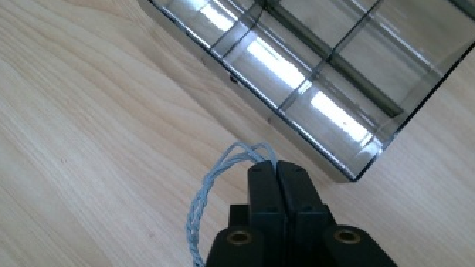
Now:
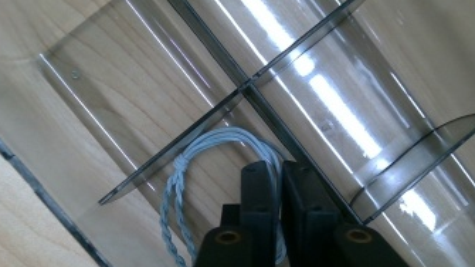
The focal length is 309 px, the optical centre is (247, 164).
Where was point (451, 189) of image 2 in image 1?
[387, 46]
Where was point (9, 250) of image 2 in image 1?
[151, 111]
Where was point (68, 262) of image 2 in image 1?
[182, 113]
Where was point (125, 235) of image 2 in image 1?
[211, 94]
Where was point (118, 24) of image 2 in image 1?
out of view
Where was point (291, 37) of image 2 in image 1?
out of view
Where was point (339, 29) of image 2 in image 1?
out of view
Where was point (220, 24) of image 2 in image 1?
out of view
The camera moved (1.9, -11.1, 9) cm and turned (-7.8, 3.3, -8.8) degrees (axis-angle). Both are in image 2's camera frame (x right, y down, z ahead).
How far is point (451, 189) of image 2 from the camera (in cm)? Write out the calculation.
Match in image 1: (387, 46)
Lens distortion: small
Corrected for the turn = (387, 46) rotated by (7.8, -3.3, 8.8) degrees = (394, 22)
Disparity in y = 22 − 189 = -167 px
Pixels from centre = 22 − 164 = -142 px
Depth = (focal length × move down − pixels from centre × move ahead) / disparity = (309 × (-11.1) − (-142) × 9) / (-167) = (-3429.9 − (-1278)) / (-167) = -2151.9 / (-167) = 12.9 cm
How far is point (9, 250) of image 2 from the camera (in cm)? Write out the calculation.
Match in image 1: (151, 111)
Lens distortion: small
Corrected for the turn = (151, 111) rotated by (7.8, -3.3, 8.8) degrees = (140, 48)
Disparity in y = 48 − 250 = -202 px
Pixels from centre = 48 − 164 = -116 px
Depth = (focal length × move down − pixels from centre × move ahead) / disparity = (309 × (-11.1) − (-116) × 9) / (-202) = (-3429.9 − (-1044)) / (-202) = -2385.9 / (-202) = 11.8 cm
